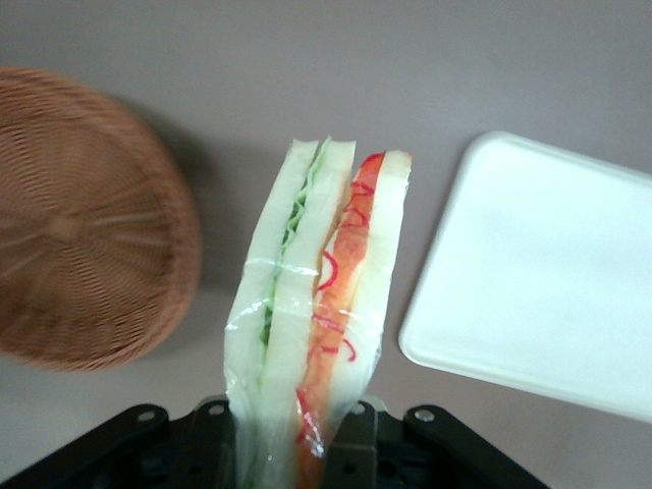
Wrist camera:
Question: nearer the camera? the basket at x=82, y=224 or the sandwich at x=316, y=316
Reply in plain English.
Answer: Measured from the camera, the closer of the basket at x=82, y=224 and the sandwich at x=316, y=316 is the sandwich.

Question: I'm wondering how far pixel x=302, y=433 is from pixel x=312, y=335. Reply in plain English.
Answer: Pixel x=312, y=335 and pixel x=302, y=433 sit about 1.0 inches from each other.

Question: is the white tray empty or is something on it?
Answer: The white tray is empty.

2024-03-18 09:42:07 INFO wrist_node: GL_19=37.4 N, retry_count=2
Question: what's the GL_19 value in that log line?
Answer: GL_19 is 37.4 N.

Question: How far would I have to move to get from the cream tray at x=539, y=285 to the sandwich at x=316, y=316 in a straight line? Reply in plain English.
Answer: The 3D distance between the cream tray at x=539, y=285 and the sandwich at x=316, y=316 comes to 15.8 inches.

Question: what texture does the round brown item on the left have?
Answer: It has a woven wicker texture.

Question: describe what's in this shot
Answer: A gripper's black fingers are at a clear-wrapped sandwich, with a round wicker basket on the left and a white tray on the right, all on a grey surface.

